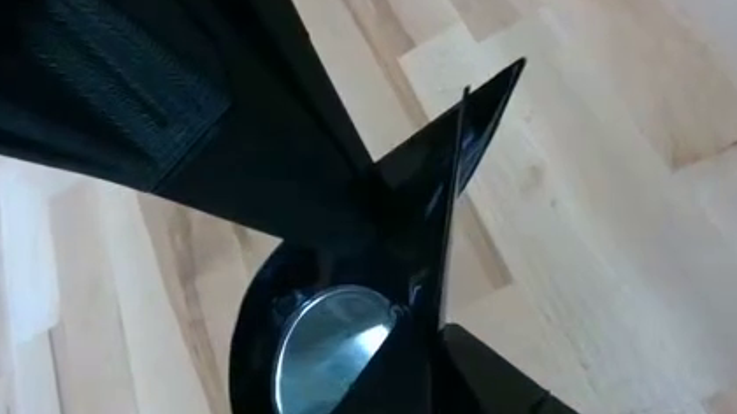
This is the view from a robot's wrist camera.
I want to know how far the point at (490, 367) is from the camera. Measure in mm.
About 83 mm

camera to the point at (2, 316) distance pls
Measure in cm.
About 38.3 cm

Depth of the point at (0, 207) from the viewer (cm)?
About 42.6 cm

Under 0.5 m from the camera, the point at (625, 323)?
Yes

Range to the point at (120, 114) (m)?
About 0.086 m

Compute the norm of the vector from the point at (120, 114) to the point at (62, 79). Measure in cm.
About 0.9 cm

